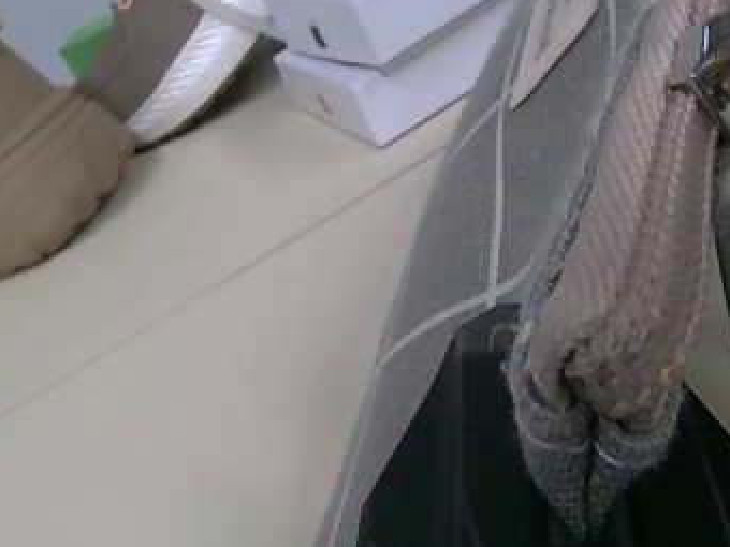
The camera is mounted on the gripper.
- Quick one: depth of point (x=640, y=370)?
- Roughly 0.059 m.
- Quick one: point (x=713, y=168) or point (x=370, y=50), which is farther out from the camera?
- Point (x=370, y=50).
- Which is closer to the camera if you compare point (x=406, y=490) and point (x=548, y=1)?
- Point (x=406, y=490).
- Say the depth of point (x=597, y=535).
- Roughly 0.063 m.
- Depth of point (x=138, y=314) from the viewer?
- Roughly 0.299 m.
